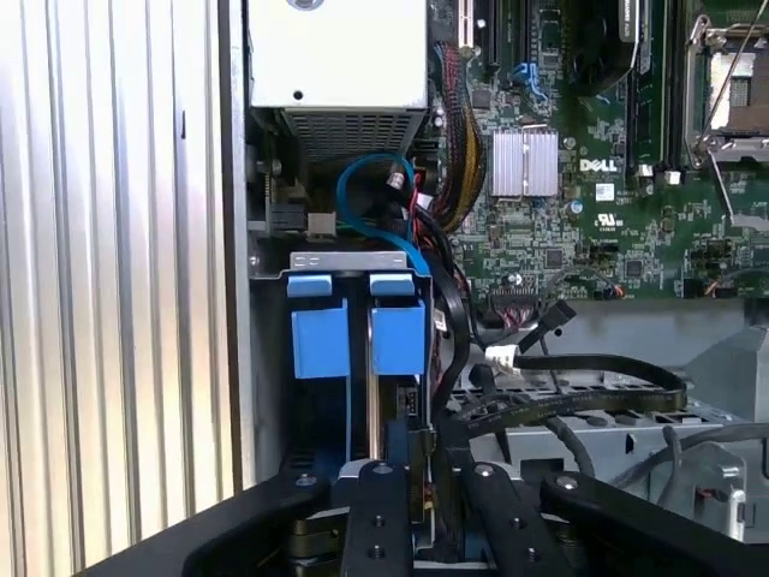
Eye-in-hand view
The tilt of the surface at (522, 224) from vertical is 88°.
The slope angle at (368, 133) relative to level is 90°.
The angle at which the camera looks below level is 86°.
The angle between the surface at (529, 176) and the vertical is 84°.
